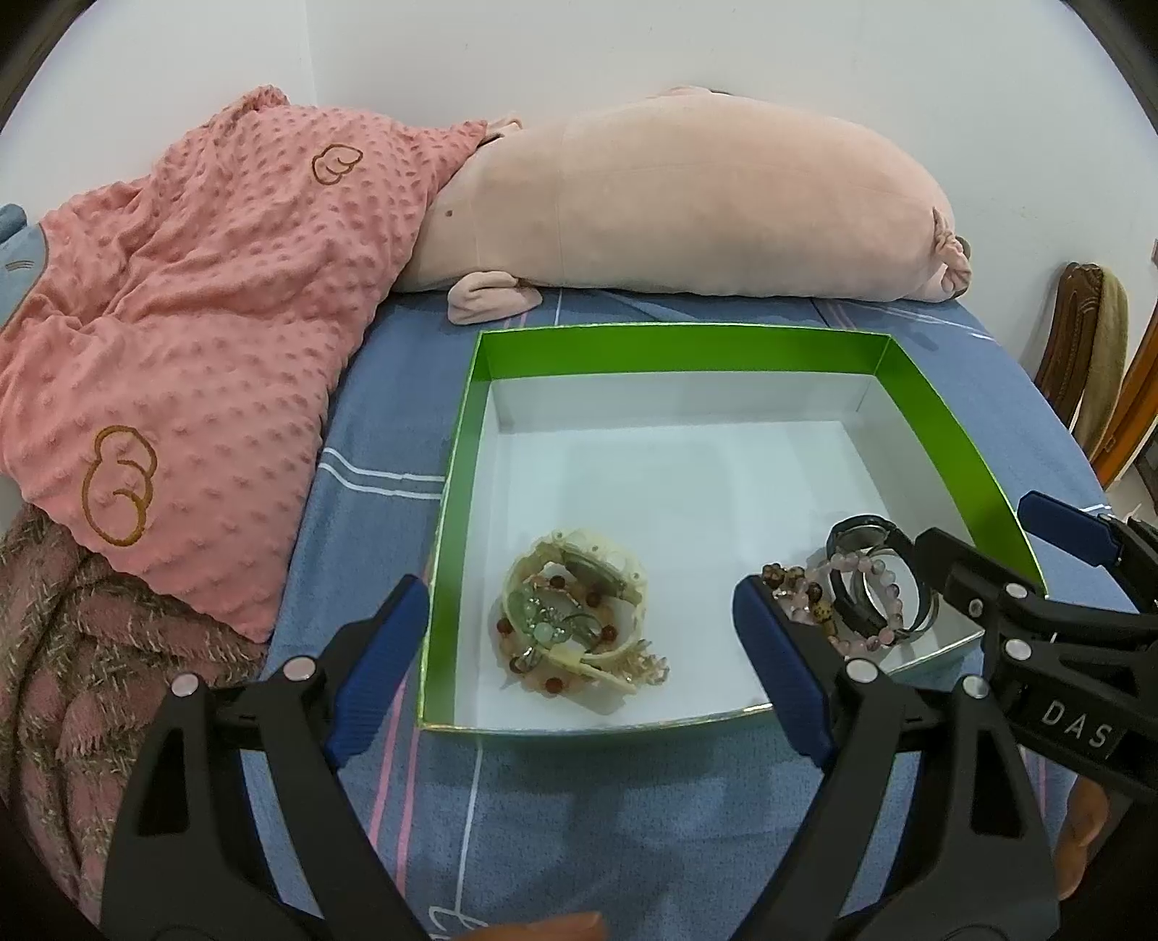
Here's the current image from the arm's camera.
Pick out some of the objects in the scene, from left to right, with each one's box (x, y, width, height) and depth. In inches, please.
1. pink pig plush pillow: [396, 89, 575, 233], 12.9 in
2. green and white box: [419, 324, 623, 412], 10.8 in
3. beaded bracelet: [761, 553, 135, 104], 7.8 in

